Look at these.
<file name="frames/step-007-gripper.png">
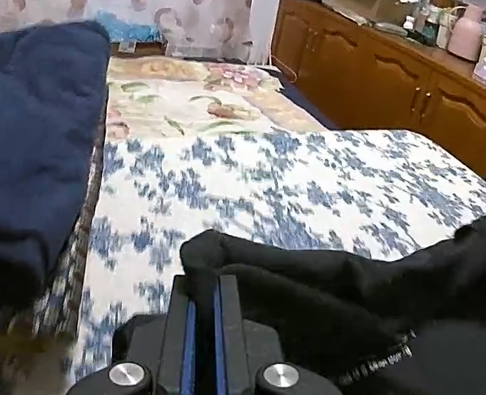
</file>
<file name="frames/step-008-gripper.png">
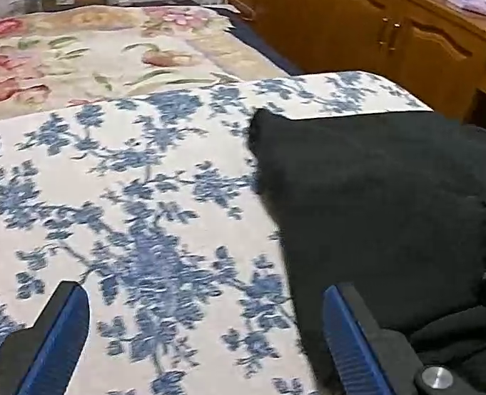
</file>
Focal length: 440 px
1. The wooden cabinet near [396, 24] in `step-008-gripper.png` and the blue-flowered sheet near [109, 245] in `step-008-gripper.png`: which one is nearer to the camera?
The blue-flowered sheet
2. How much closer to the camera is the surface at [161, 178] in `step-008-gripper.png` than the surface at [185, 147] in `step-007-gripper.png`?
0.17 m
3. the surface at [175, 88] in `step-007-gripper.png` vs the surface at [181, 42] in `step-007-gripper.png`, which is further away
The surface at [181, 42] in `step-007-gripper.png`
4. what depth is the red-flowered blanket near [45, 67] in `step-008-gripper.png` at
0.91 m
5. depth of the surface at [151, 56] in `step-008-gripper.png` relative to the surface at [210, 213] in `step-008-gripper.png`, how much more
0.77 m
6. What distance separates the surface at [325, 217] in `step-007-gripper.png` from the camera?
0.41 m
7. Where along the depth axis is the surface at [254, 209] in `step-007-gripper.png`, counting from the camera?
0.39 m
